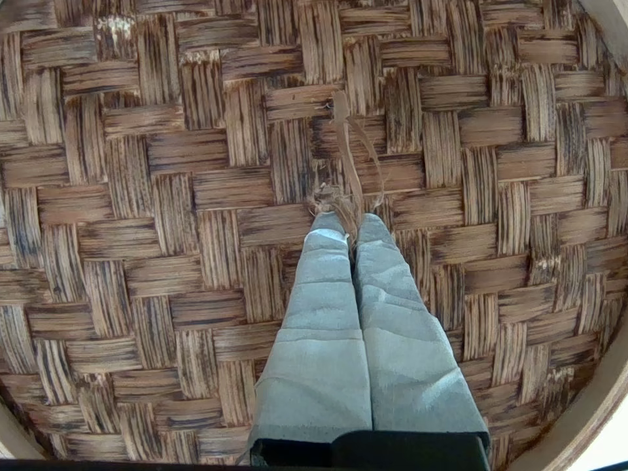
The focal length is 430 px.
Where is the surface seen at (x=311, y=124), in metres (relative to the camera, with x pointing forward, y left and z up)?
(0.165, 0.001, 0.043)

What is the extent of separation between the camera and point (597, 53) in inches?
6.59

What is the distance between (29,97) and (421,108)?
0.484 ft

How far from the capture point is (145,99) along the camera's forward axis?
0.508 feet

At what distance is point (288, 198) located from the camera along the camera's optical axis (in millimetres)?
167

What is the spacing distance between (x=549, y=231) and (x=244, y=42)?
0.148 m

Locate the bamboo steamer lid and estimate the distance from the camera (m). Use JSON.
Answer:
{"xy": [152, 229], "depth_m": 0.162}

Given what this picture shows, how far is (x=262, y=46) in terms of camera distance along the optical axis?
15.8cm

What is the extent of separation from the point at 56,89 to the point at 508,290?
197 mm

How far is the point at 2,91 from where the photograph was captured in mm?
154

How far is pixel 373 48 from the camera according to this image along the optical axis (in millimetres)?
164

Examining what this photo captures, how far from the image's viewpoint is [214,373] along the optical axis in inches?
6.75

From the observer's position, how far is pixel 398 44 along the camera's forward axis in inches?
6.49

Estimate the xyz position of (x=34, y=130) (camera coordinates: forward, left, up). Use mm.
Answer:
(154, 102, 38)

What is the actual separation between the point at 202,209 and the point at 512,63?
0.440ft
